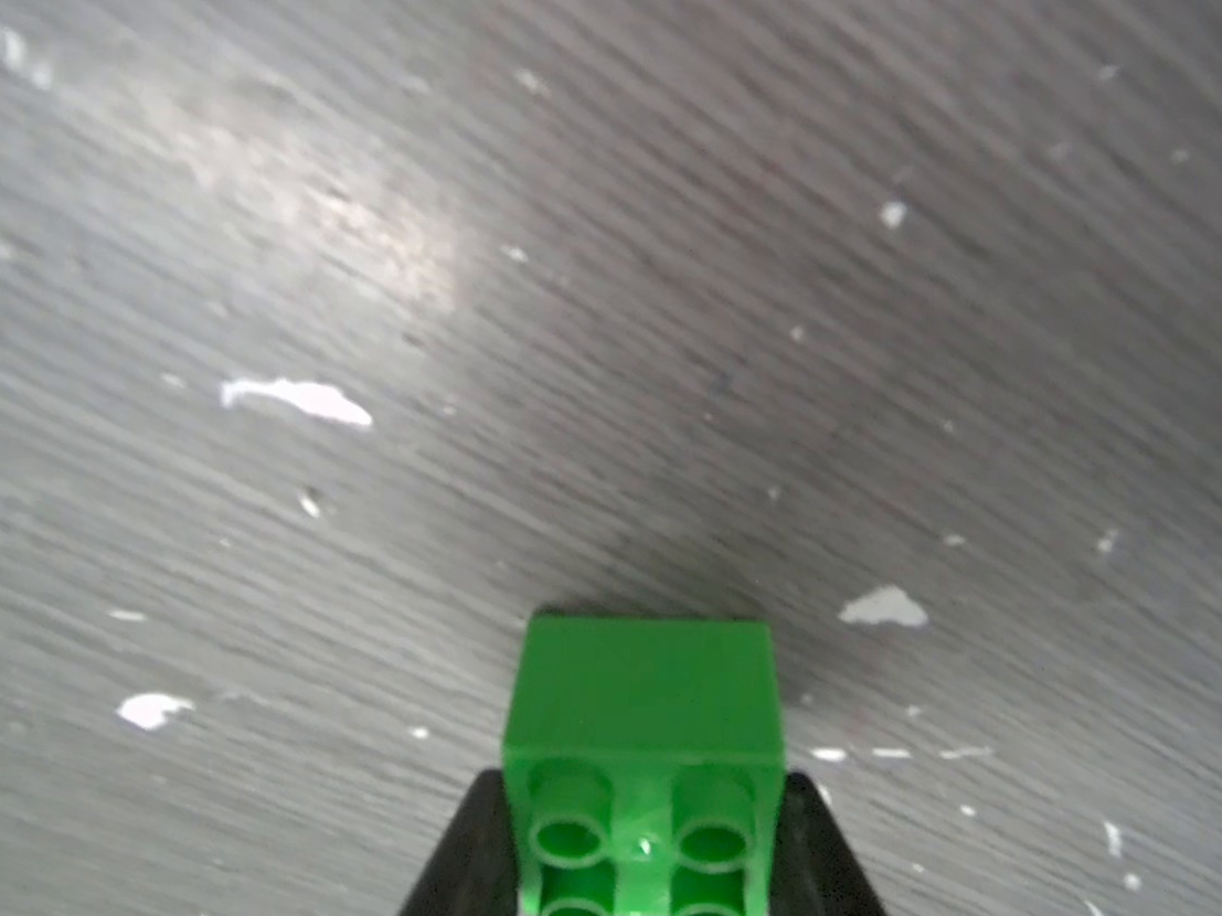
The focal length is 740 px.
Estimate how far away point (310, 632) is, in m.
0.099
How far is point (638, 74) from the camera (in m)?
0.065
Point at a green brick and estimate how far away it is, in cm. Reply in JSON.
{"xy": [647, 707], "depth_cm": 8.7}
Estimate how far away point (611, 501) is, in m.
0.087
